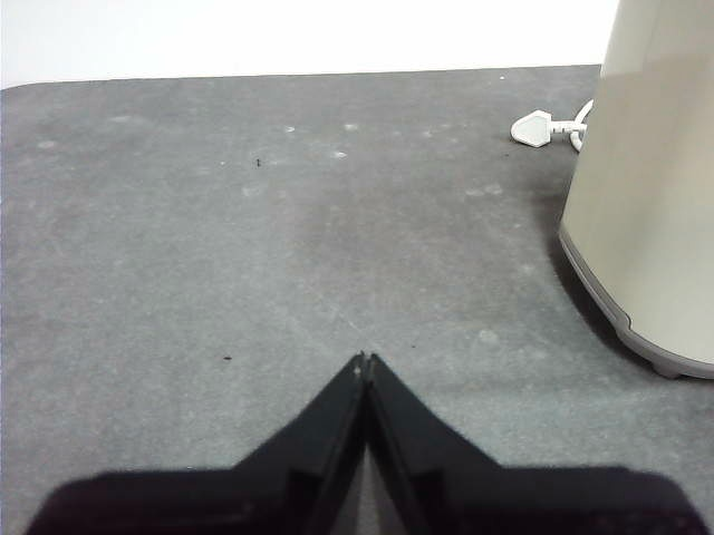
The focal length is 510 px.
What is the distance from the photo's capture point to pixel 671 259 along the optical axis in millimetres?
226

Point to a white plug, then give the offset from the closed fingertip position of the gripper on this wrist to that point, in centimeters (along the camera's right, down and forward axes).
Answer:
(541, 127), offset (17.1, -16.3, 36.0)

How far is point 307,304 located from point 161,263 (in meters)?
0.110

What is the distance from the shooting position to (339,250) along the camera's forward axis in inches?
13.89

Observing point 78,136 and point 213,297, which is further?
point 78,136

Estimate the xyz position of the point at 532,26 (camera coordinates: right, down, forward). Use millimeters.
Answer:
(228, -330, 694)

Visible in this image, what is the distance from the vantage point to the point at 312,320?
0.295 metres

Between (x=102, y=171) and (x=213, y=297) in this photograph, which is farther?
(x=102, y=171)

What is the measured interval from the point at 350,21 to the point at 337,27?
0.019 metres

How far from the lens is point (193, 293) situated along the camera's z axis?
0.315 metres

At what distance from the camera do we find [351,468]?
10.3cm

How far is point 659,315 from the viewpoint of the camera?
239 mm

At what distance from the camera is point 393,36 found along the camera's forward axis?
26.63 inches

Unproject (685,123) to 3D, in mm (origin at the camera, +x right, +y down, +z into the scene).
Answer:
(128, -58, 204)

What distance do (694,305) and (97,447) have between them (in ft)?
0.900

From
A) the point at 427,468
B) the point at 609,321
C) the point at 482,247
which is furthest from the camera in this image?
the point at 482,247

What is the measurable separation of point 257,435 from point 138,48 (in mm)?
591

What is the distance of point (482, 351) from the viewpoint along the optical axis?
10.86 inches
